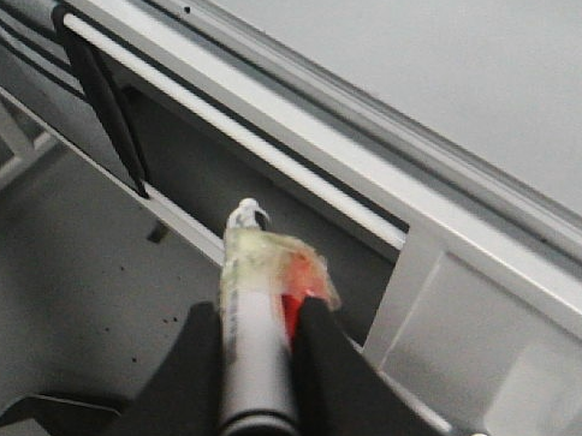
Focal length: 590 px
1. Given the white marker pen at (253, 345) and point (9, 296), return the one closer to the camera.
white marker pen at (253, 345)
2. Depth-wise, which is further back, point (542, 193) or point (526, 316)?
point (526, 316)
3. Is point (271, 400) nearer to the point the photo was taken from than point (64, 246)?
Yes.
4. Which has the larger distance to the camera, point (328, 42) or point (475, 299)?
point (475, 299)
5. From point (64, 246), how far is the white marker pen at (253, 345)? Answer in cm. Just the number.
103.9
